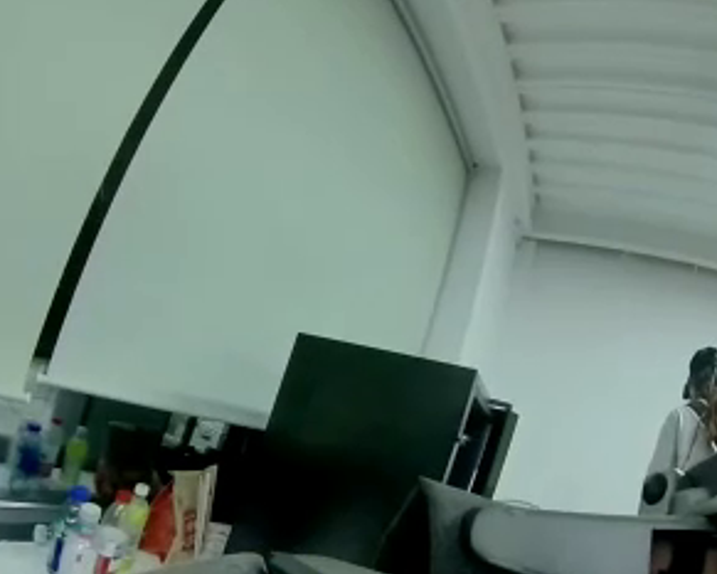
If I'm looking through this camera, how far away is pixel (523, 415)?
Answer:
I'd estimate 262.0 cm.
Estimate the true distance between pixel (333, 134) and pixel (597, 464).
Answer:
Estimated: 269.3 cm.
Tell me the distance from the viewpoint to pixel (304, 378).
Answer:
Pixel (304, 378) sits about 67.8 cm away.
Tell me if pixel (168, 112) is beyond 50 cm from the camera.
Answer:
Yes
